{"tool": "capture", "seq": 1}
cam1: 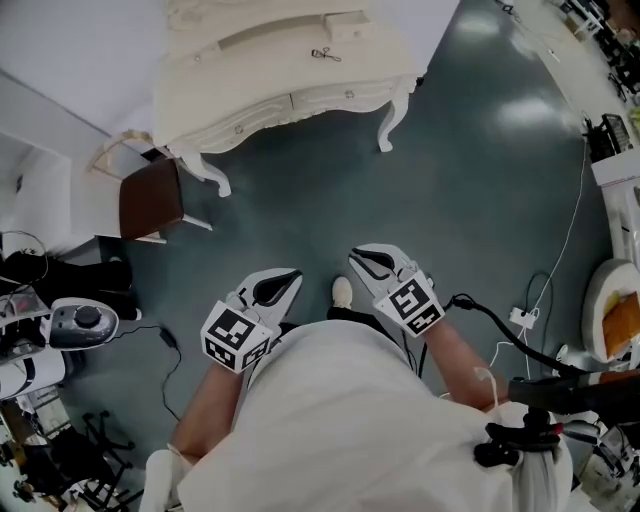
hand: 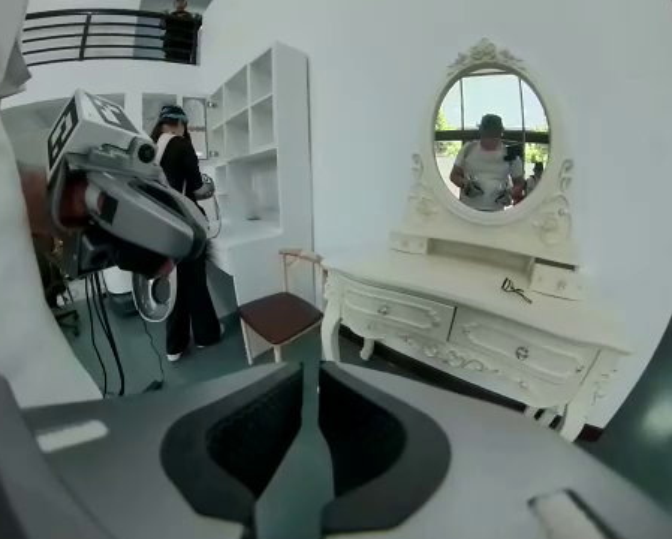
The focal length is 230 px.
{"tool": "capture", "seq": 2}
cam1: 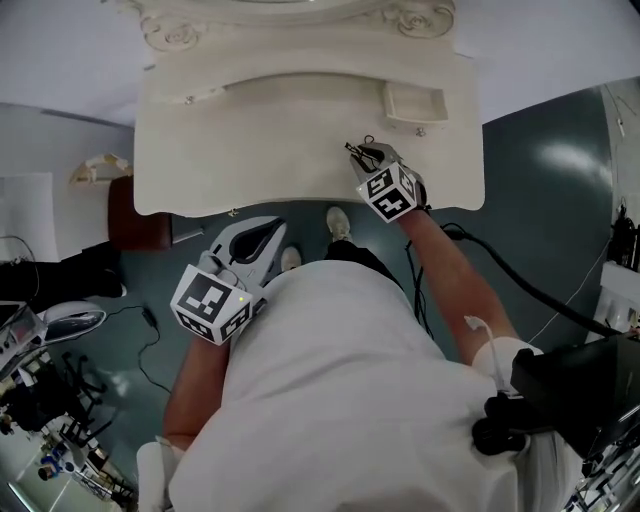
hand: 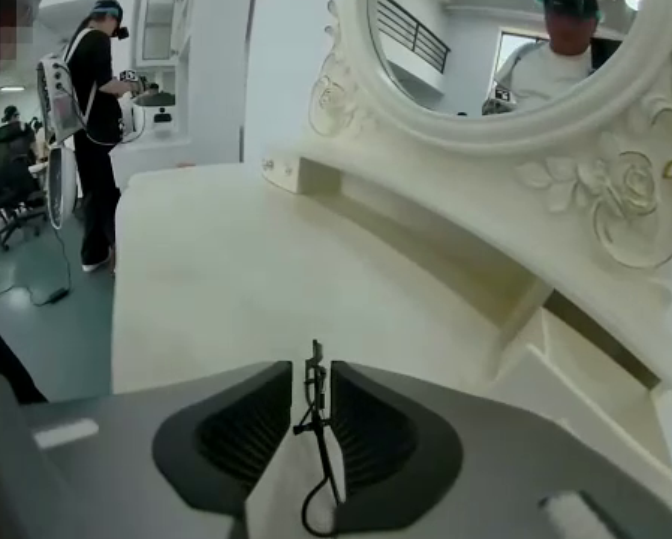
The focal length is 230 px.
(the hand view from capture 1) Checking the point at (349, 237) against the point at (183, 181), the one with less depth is the point at (183, 181).
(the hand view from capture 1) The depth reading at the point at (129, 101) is 1548 mm.
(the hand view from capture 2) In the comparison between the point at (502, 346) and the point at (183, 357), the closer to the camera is the point at (183, 357).
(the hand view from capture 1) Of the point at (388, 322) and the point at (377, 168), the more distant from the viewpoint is the point at (377, 168).
